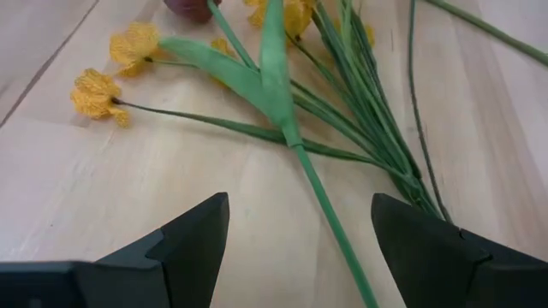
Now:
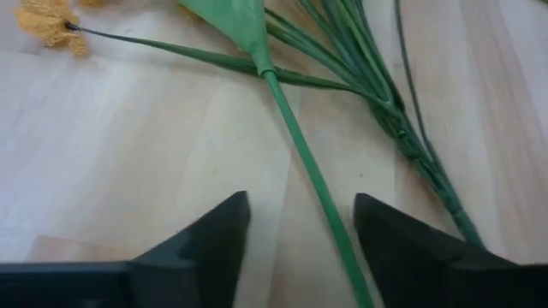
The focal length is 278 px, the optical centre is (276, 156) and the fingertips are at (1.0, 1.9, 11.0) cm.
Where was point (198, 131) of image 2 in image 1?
[235, 198]
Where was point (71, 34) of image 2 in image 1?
[118, 110]
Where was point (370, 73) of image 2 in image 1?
[389, 144]
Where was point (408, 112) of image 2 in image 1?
[423, 179]
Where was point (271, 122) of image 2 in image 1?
[299, 191]
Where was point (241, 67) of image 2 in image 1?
[269, 138]
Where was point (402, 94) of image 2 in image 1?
[417, 162]
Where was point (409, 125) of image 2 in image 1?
[425, 192]
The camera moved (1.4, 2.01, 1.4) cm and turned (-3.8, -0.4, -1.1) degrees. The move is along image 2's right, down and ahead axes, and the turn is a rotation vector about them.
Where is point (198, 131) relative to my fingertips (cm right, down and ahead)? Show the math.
In image 1: (235, 198)
Lens distortion: small
Corrected for the turn = (235, 198) rotated by (3.8, 0.4, 1.1) degrees = (237, 179)
Shift in y = 179 - 131 = 48 px
Pixels from centre = 179 - 156 = 23 px
Depth = (focal length * move down - pixels from centre * move ahead) / shift = (278 * 2.01 - 23 * 1.4) / 48 = (558.78 - 32.2) / 48 = 526.58 / 48 = 11.0 cm
Right of the camera = (x - centre x) * depth / focal length = (198 - 276) * 11.0 / 278 = -3.1 cm
Down from the camera = (y - centre y) * depth / focal length = (131 - 156) * 11.0 / 278 = -1.0 cm
From the fingertips = (right, down, depth) - fingertips = (-3.1, -1.0, 11.0) - (1.0, 1.9, 11.0) = (-4.1, -2.9, 0.0) cm
Between the fingers? no
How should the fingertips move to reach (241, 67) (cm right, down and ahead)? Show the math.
In image 1: (269, 138)
Lens distortion: small
Corrected for the turn = (269, 138) rotated by (3.8, 0.4, 1.1) degrees = (271, 119)
Shift in y = 119 - 67 = 52 px
Pixels from centre = 119 - 156 = -37 px
Depth = (focal length * move down - pixels from centre * move ahead) / shift = (278 * 2.01 - (-37) * 1.4) / 52 = (558.78 - (-51.8)) / 52 = 610.58 / 52 = 11.7 cm
Right of the camera = (x - centre x) * depth / focal length = (241 - 276) * 11.7 / 278 = -1.5 cm
Down from the camera = (y - centre y) * depth / focal length = (67 - 156) * 11.7 / 278 = -3.7 cm
From the fingertips = (right, down, depth) - fingertips = (-1.5, -3.7, 11.7) - (1.0, 1.9, 11.0) = (-2.5, -5.6, 0.7) cm
Between the fingers? no
